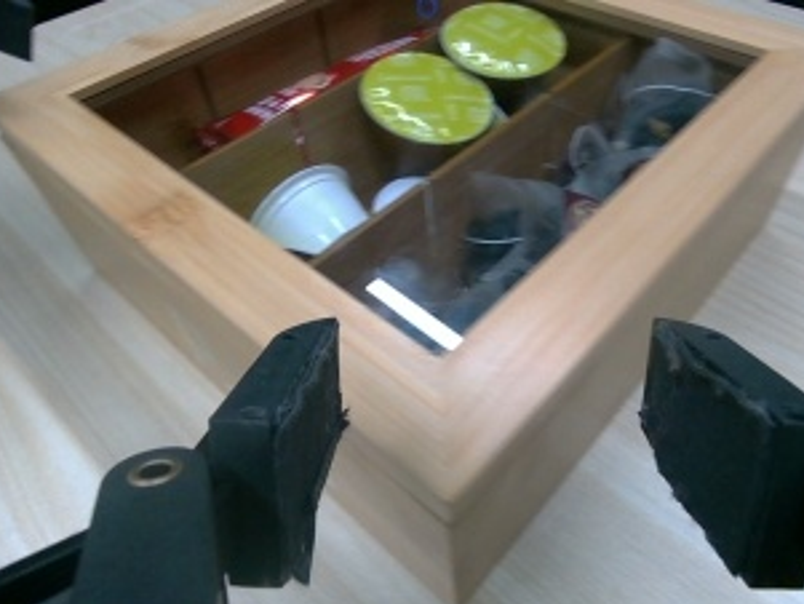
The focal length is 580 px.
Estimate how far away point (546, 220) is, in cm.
18.3
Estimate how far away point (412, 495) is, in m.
0.121
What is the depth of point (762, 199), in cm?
22.6
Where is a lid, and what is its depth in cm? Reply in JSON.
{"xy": [500, 38], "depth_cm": 25.0}
